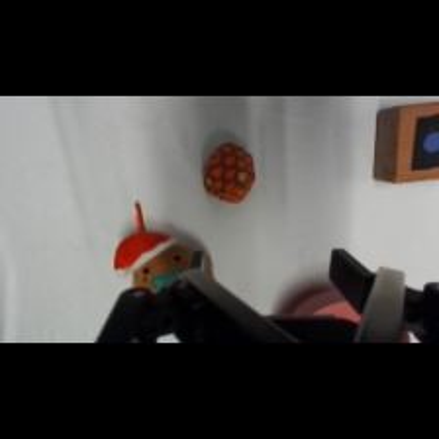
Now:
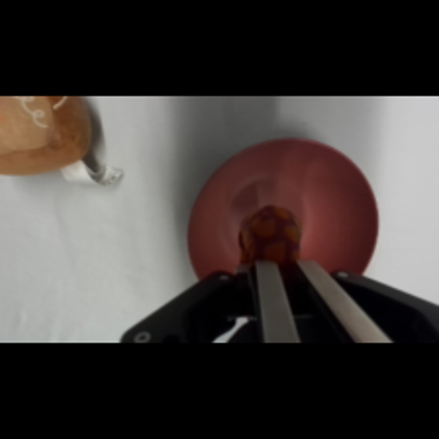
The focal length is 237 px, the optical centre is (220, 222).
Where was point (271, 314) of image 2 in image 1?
on the gripper
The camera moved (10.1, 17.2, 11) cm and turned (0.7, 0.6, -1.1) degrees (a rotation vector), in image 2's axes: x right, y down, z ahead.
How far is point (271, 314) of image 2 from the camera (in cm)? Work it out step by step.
Same point in image 1: it moves with the camera, so can't triangulate
Depth ≈ 8.1 cm
